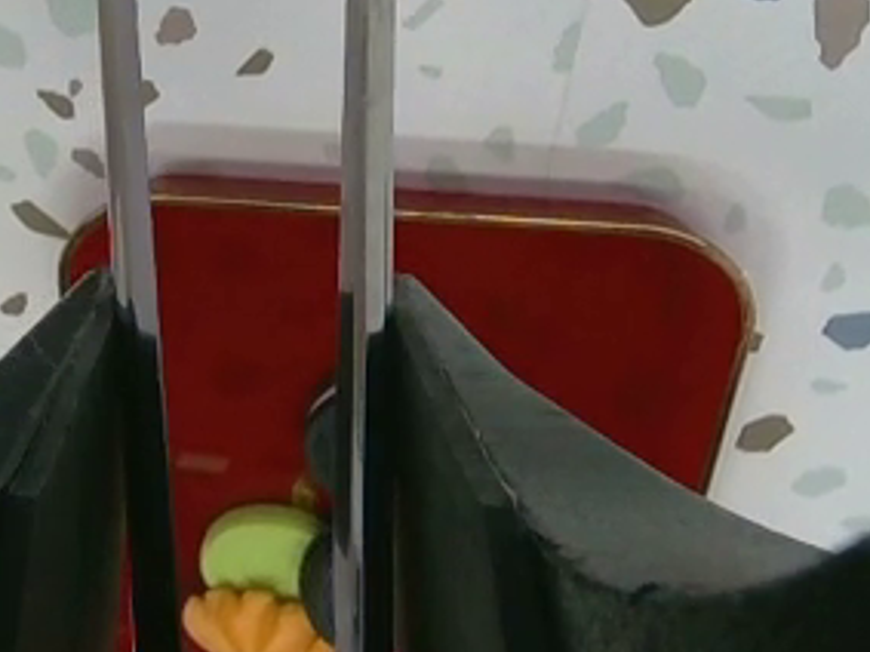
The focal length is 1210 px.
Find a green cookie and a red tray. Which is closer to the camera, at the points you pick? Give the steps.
Green cookie: pixel (253, 545), depth ≈ 36.1 cm
Red tray: pixel (601, 306), depth ≈ 30.6 cm
Compare the depths: 30.6 < 36.1
Closer to the camera: red tray
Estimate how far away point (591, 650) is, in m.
0.047
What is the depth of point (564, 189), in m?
0.293
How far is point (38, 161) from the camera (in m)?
0.308
